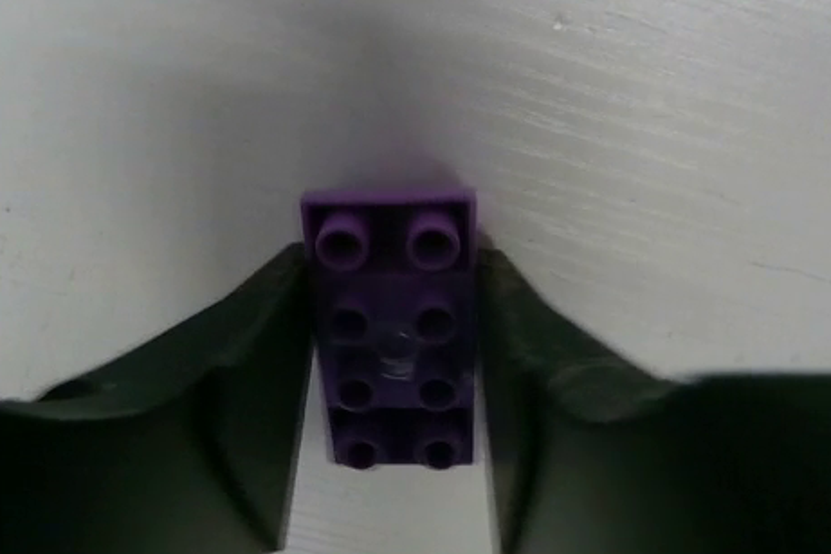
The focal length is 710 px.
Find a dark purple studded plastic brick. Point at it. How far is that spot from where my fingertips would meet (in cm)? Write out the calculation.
Where the fingertips would meet: pixel (395, 263), depth ≈ 14.9 cm
Dark purple studded plastic brick: pixel (392, 253), depth ≈ 13.1 cm
Ahead = object depth − fingertip depth = 13.1 − 14.9 = -1.8 cm
Right of the fingertips ≈ 0.0 cm
Down from the fingertips ≈ -0.4 cm
Straight-line distance = √(ahead² + right² + down²) = √((-1.8)² + 0.0² + (-0.4)²) = 1.8 cm
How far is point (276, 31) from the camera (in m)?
0.132
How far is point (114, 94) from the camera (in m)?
0.138
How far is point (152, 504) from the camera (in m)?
0.069
